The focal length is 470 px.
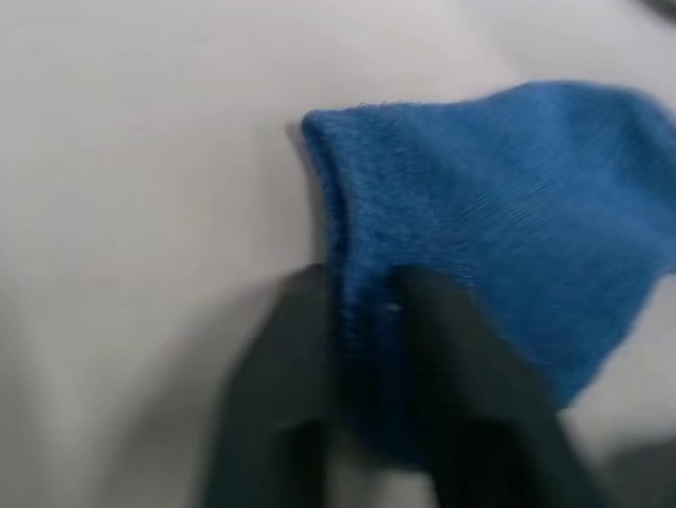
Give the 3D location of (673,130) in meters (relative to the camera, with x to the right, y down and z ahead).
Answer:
(0.111, -0.041, 0.157)

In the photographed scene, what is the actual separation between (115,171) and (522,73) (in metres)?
0.150

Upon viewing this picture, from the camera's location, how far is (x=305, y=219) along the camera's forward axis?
0.109 metres

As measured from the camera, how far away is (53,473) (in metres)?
0.074

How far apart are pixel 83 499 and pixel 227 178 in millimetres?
70

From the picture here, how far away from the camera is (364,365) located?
91mm

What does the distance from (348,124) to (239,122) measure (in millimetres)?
28

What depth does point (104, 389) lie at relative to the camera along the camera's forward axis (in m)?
0.082

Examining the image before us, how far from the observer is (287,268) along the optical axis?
10.1cm

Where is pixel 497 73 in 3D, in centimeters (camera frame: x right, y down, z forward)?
(5.9, -6.7, 17.4)

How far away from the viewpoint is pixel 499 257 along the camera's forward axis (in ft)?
0.373

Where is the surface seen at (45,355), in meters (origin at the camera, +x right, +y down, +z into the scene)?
(-0.052, 0.018, 0.082)

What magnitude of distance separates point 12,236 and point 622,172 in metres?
0.167

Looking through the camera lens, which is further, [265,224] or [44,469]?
[265,224]

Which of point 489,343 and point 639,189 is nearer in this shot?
point 489,343

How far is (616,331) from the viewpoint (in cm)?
11.3

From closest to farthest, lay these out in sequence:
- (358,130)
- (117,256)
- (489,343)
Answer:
(489,343)
(117,256)
(358,130)

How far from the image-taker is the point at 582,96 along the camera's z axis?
157mm

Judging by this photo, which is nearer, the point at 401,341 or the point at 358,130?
the point at 401,341

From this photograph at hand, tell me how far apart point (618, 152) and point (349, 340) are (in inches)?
4.57

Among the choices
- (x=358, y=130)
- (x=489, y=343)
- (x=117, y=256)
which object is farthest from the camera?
(x=358, y=130)

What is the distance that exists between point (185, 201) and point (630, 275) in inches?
4.42

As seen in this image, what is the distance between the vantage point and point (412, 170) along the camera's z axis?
0.384 feet
